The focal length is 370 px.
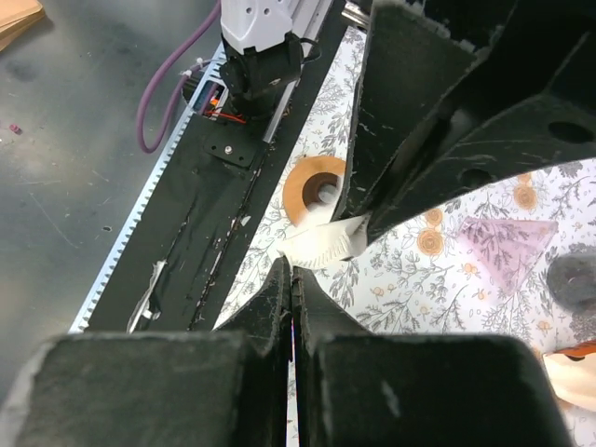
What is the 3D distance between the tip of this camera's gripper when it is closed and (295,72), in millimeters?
337

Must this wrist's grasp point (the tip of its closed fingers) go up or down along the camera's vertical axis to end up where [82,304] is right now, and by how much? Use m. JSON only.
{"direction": "down", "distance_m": 0.079}

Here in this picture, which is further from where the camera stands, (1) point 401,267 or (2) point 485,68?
(1) point 401,267

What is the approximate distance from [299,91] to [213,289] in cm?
31.6

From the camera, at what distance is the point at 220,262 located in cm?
47.3

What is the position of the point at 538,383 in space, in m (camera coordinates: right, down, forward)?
(0.021, 0.014, 0.032)

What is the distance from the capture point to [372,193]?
123mm

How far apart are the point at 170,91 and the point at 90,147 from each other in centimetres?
13.4

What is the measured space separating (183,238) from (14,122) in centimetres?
27.3

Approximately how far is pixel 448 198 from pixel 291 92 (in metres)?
0.481

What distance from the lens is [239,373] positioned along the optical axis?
3.5cm

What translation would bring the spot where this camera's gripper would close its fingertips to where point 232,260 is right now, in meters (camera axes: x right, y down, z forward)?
(-0.081, 0.029, 0.327)

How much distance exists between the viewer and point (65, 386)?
31mm

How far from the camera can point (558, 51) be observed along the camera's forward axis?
61 millimetres

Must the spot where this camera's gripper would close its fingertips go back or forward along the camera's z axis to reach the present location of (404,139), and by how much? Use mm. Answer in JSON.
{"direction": "back", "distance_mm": 52}

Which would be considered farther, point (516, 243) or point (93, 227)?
point (516, 243)

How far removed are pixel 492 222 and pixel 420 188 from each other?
19.68 inches

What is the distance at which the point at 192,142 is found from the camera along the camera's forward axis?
50.1 centimetres

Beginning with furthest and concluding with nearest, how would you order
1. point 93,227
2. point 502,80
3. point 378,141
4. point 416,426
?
point 93,227
point 378,141
point 502,80
point 416,426

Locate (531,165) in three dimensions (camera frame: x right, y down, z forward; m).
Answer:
(0.054, -0.014, 0.084)

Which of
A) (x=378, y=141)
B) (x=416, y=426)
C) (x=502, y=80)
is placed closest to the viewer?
(x=416, y=426)

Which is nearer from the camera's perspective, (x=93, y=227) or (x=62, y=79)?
(x=93, y=227)

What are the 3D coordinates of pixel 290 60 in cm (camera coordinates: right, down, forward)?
(-0.7, -18.4, 40.8)

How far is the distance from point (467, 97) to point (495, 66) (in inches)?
0.42

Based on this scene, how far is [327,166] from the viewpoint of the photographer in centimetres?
51.5

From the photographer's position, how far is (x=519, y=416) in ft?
0.098

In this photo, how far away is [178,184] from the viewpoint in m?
0.485
